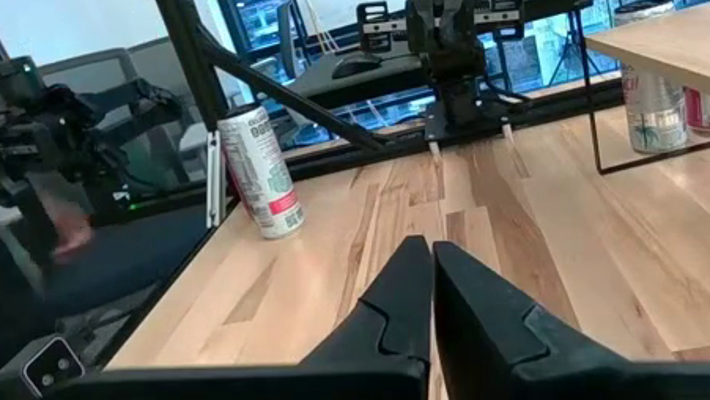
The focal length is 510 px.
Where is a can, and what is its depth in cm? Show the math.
Location: (251, 147)
Endpoints: (236, 107), (282, 235)
Size in the image = √((282 - 236)² + (235 - 107)²) = 136 px
Real size ≈ 15.8 cm
Depth = focal length × real size / size in the image = 510 × 15.8 / 136 = 59.2 cm
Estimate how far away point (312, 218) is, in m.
0.647
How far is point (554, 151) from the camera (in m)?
0.637
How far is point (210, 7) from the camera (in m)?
3.596
